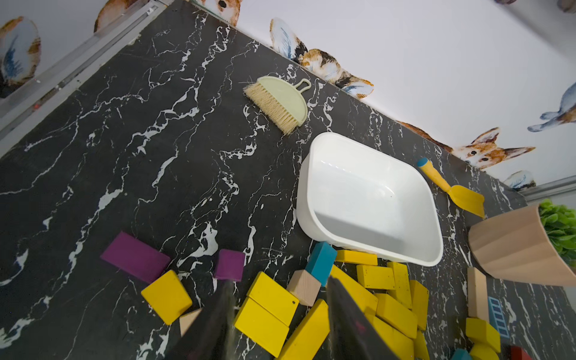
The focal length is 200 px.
how much further does the gripper need to advance to be level with the teal block @ (x=322, y=256)
A: 851 millimetres
B: 254 millimetres
C: 465 millimetres
D: 139 millimetres
D

how much further does the gripper need to advance to be level with the tan cube @ (x=302, y=286)
A: 72 millimetres
B: 103 millimetres
B

how much further does the gripper need to advance to be level with the yellow wooden block @ (x=256, y=323)
A: 72 millimetres
B: 135 millimetres
C: 38 millimetres
A

My fingers vs the teal block @ (x=322, y=256): how far apart, left to right?
A: right by 57 millimetres
B: left by 57 millimetres
A

Is the gripper to the left of the tan cube @ (x=302, y=286) in the image?
A: Yes
B: No
A

